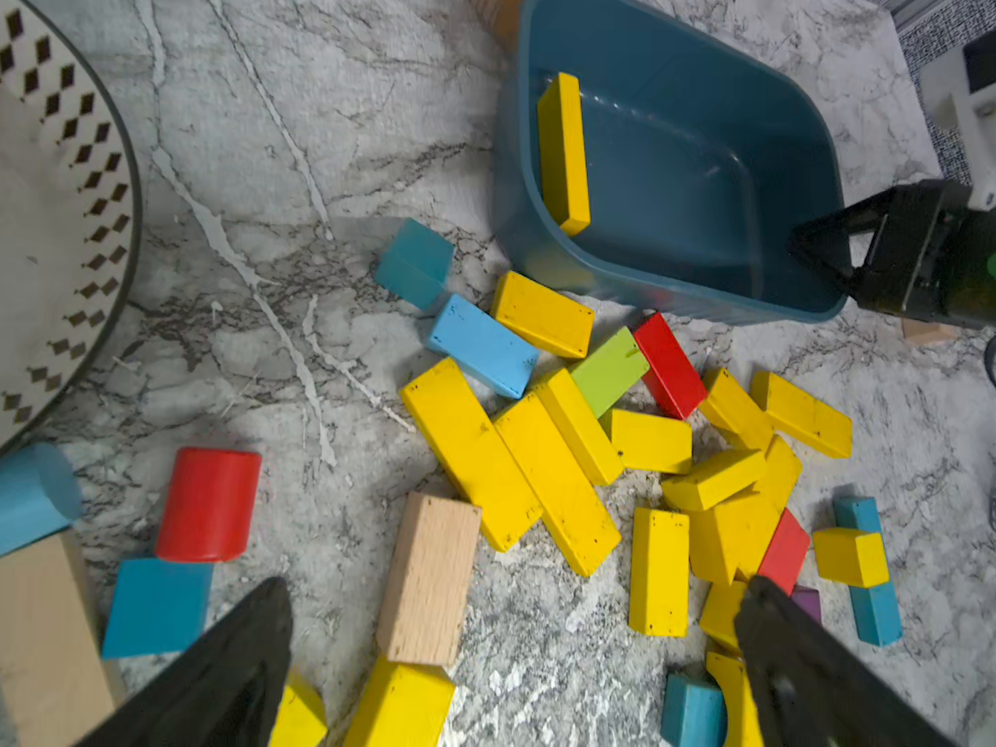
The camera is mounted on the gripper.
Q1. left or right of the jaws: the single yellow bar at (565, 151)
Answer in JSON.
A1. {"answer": "right"}

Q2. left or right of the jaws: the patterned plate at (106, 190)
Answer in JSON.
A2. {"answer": "left"}

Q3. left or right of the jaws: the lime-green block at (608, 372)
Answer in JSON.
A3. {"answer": "right"}

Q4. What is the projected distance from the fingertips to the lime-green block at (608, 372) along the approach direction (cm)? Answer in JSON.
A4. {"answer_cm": 16.9}

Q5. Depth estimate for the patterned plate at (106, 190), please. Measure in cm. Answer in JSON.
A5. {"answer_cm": 17.6}

